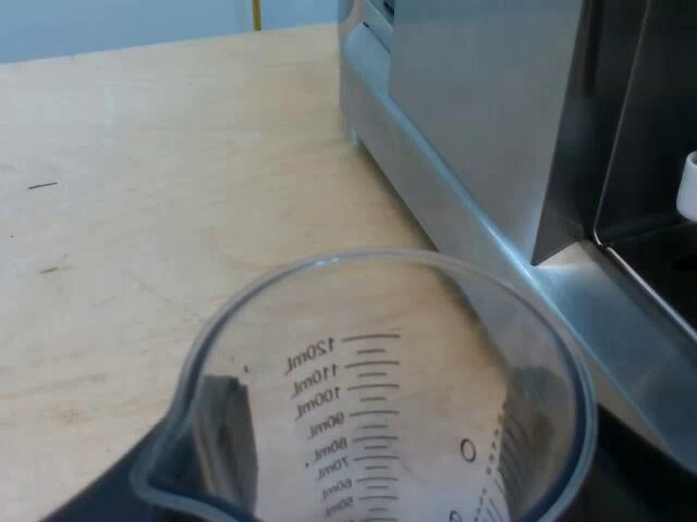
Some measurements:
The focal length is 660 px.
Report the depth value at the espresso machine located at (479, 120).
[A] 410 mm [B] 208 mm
[B]
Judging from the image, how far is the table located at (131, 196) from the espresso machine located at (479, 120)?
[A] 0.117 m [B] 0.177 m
[B]
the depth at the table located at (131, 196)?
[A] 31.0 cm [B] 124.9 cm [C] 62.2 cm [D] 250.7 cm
[A]
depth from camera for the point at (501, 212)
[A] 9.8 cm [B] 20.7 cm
[B]
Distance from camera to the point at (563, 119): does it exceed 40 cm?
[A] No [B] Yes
[A]
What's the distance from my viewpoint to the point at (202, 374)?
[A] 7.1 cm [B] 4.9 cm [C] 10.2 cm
[C]
